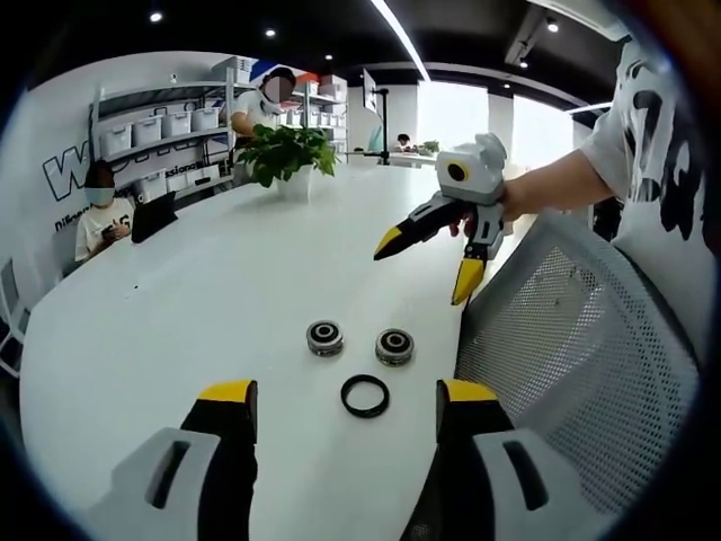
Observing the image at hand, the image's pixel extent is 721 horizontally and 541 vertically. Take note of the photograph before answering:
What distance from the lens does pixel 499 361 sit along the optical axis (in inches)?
8.43

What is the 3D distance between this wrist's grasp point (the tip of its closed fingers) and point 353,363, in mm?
138

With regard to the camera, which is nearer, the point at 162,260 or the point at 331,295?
the point at 331,295

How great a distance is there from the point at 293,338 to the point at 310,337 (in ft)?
0.12

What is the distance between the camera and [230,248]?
495 millimetres

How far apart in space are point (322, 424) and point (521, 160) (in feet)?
19.18

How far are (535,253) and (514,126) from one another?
5741mm

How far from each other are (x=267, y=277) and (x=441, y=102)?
5.76m

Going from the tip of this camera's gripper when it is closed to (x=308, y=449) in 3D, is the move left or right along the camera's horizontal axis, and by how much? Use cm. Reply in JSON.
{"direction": "left", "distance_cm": 4.6}

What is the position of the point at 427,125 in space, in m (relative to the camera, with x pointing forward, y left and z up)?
(4.481, -1.610, 3.367)

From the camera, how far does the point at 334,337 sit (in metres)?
0.26

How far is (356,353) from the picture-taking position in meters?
0.26

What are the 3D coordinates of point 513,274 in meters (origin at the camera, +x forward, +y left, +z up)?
(0.255, -0.198, -0.001)

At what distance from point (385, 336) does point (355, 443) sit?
0.401 feet

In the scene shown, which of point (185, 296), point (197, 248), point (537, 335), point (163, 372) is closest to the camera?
point (537, 335)

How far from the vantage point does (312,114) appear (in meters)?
3.23

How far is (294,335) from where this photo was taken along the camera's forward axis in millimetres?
281

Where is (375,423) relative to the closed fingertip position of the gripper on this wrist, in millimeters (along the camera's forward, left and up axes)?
(72, -14, -78)

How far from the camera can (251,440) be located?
7.4 cm

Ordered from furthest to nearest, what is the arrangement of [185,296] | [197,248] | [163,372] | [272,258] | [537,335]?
[197,248], [272,258], [185,296], [163,372], [537,335]

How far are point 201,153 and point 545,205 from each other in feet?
10.66

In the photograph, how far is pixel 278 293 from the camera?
0.35m

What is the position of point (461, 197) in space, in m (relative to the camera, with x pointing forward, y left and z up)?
(0.263, -0.129, 0.094)

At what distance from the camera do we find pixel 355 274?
400mm

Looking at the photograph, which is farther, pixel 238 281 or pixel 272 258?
pixel 272 258

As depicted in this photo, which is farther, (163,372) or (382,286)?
(382,286)

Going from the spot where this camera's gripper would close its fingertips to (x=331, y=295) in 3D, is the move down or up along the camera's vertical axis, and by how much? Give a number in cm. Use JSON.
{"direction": "up", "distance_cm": 2.6}
